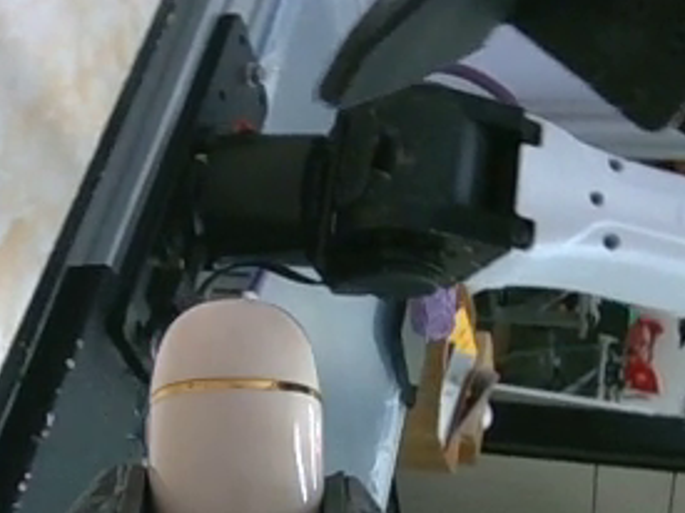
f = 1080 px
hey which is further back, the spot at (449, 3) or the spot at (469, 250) the spot at (469, 250)
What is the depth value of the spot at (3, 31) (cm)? approx. 36.8 cm
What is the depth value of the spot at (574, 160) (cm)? approx. 48.2 cm
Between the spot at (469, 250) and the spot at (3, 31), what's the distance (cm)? approx. 20.5 cm
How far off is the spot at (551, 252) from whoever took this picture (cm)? approx. 46.8 cm
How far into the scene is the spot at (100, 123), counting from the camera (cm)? approx. 43.9 cm
